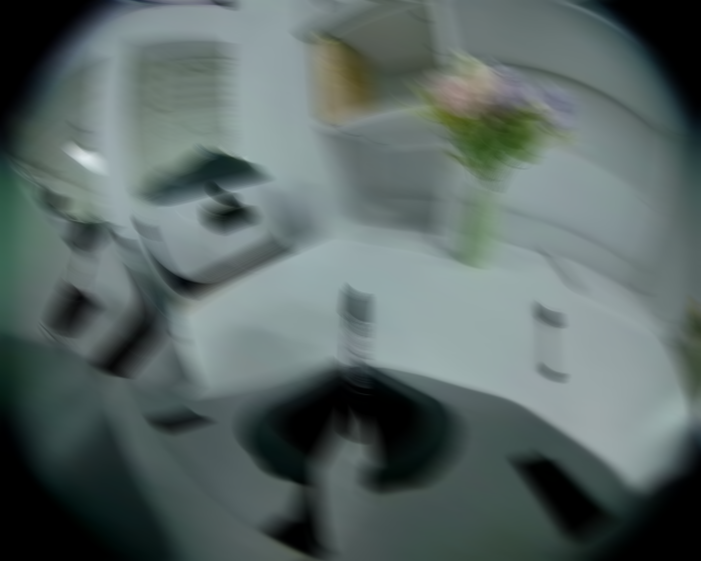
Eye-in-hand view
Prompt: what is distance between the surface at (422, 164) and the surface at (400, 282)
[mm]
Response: 421

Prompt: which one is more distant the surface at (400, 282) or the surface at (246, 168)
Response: surface at (246, 168)

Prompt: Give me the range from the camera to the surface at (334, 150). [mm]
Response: 335

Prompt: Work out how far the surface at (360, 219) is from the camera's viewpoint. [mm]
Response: 503

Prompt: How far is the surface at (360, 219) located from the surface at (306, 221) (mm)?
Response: 457

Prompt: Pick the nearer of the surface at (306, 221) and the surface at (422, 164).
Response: surface at (422, 164)

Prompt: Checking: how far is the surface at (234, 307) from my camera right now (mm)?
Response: 205

